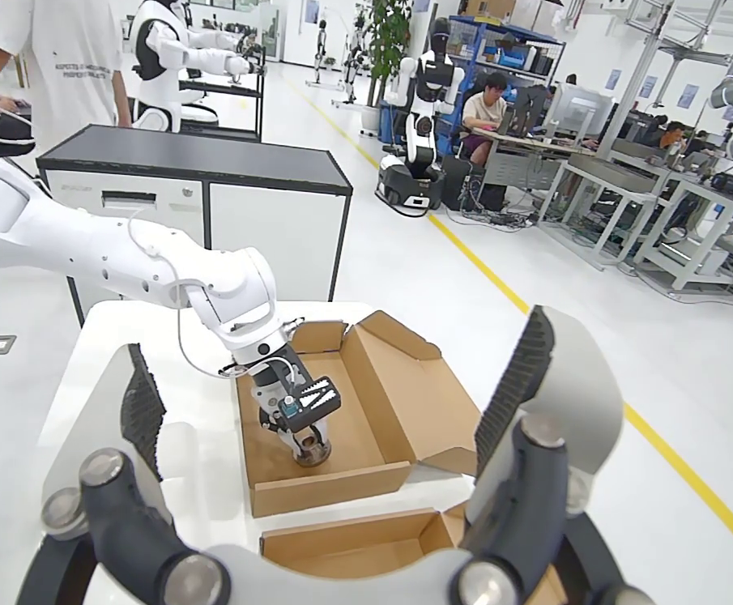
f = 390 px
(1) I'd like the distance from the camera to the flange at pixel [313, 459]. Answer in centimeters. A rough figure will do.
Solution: I'd estimate 54cm.
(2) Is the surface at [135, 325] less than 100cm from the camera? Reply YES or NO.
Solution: YES
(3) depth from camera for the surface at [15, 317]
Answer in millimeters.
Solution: It's about 1697mm away.
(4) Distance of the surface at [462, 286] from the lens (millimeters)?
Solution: The depth is 2659mm.
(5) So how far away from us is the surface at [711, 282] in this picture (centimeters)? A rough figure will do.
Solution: About 344cm from the camera.
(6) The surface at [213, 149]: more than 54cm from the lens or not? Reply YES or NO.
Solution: YES
